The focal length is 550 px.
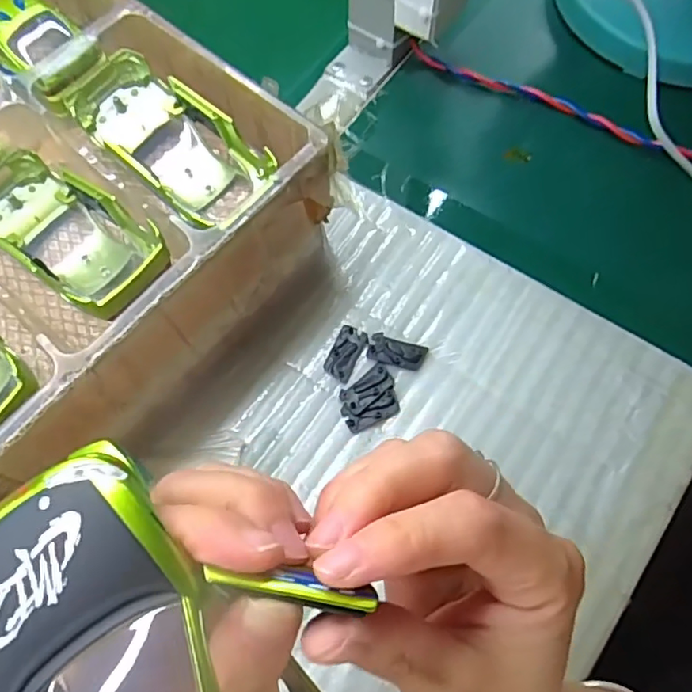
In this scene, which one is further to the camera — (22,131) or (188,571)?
(22,131)

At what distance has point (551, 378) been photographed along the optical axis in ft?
1.07

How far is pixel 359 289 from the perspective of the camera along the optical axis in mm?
352

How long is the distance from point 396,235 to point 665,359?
7.00 inches

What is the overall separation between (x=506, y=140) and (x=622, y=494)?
0.891 feet

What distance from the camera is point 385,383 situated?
1.071ft

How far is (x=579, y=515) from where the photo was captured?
29.7 centimetres

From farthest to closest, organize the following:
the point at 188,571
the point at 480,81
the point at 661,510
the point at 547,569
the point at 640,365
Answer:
the point at 480,81
the point at 640,365
the point at 661,510
the point at 547,569
the point at 188,571

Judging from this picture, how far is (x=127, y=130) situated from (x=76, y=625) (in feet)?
0.95

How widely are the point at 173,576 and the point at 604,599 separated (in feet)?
0.84

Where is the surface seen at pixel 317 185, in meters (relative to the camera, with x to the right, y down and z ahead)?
(-0.015, -0.081, 0.287)

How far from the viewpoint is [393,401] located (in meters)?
0.32

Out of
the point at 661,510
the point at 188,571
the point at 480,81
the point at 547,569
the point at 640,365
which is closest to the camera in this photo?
the point at 188,571

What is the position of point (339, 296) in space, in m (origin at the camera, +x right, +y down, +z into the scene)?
(-0.005, -0.031, 0.351)

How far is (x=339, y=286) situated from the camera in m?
0.35

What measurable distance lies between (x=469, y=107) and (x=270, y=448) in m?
0.30

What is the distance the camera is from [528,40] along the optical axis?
436 mm

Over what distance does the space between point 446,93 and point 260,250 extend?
0.792ft

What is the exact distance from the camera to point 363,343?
33.7cm

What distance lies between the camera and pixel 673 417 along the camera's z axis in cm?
32.1

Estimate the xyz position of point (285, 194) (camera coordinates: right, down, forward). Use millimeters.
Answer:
(-29, -72, 268)

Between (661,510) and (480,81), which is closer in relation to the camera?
(661,510)

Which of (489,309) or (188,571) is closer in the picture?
(188,571)
